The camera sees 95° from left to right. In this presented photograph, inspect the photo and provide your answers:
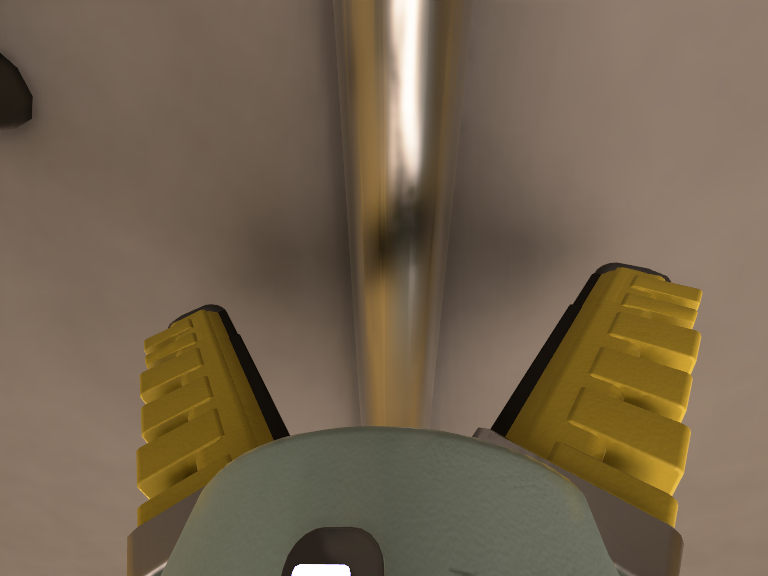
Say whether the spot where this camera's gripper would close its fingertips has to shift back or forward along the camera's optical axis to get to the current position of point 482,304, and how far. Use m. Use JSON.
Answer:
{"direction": "forward", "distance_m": 0.043}

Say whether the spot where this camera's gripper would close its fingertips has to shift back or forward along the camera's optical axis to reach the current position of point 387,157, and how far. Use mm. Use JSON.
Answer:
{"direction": "back", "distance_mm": 22}

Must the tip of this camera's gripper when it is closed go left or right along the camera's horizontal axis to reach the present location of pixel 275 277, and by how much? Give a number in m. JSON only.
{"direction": "left", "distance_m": 0.056}

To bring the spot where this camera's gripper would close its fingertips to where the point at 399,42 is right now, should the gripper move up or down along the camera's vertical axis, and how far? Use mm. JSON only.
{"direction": "up", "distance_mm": 69}

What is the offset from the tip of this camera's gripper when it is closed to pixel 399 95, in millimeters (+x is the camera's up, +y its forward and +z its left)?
(60, -30, 2)

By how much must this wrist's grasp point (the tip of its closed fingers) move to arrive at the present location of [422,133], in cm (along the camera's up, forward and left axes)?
(5.2, -2.5, -0.4)

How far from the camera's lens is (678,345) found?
69 millimetres

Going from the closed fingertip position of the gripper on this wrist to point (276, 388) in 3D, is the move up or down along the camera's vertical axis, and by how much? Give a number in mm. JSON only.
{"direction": "down", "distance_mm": 46}

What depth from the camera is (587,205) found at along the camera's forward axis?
0.133 meters

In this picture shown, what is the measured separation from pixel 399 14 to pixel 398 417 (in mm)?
141

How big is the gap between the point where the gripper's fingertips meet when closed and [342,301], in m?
0.055

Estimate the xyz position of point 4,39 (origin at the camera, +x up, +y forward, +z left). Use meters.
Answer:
(0.083, 0.117, 0.126)

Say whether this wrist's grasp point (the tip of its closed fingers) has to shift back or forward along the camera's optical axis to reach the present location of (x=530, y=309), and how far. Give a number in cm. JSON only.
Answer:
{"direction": "forward", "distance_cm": 4.3}

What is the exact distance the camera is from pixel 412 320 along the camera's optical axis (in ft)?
0.413

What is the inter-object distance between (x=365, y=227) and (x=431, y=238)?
2.1 cm

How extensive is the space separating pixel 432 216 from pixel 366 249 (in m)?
0.024

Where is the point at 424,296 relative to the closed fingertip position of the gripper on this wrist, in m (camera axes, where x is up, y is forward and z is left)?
(0.009, 0.005, -0.008)

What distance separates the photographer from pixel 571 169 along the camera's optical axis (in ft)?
0.416

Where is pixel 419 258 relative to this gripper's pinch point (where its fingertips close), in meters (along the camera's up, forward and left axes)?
(0.021, -0.005, -0.005)

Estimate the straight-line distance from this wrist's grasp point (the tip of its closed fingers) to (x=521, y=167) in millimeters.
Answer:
72
